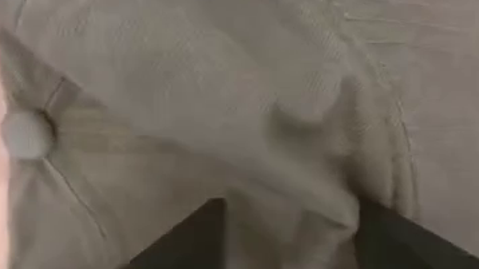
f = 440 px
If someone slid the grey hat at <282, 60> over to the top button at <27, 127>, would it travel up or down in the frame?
down
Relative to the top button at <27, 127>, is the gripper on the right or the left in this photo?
right
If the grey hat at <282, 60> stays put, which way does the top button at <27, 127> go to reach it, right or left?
right
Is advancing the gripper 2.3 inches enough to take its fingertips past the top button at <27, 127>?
yes
